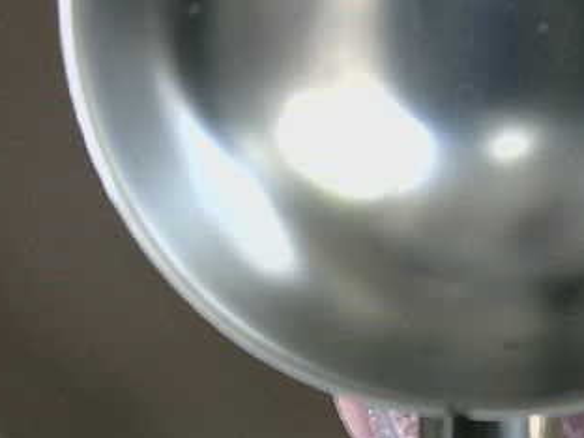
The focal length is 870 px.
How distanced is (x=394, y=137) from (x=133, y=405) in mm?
529

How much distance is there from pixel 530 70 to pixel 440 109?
0.041ft

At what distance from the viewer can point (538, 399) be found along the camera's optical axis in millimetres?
95

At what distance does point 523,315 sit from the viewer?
0.10 m

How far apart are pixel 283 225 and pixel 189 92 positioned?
0.02 metres

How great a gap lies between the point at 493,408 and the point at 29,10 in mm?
352

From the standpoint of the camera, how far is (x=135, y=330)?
1.781 ft

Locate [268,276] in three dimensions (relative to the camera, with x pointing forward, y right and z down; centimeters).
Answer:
(10.2, -0.3, 0.7)

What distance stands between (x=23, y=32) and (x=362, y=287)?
1.131 feet

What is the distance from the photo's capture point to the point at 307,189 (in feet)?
0.35

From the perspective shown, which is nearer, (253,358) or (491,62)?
(491,62)

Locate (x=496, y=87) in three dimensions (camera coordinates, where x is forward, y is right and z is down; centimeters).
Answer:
(10.9, 2.6, -1.7)

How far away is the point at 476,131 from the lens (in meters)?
0.11

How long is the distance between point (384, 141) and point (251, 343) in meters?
0.03

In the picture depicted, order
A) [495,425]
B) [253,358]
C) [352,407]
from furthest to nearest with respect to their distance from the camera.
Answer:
[253,358]
[352,407]
[495,425]

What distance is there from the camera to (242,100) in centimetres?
11.0

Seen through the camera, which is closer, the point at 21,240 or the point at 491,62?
the point at 491,62

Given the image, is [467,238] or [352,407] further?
[352,407]

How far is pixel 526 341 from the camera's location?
0.317 ft

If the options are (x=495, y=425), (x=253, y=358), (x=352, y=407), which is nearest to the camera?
(x=495, y=425)

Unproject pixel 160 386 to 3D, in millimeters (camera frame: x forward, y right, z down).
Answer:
(577, -86, 110)

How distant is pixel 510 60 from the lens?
0.359 feet

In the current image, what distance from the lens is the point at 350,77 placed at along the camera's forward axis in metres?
0.11
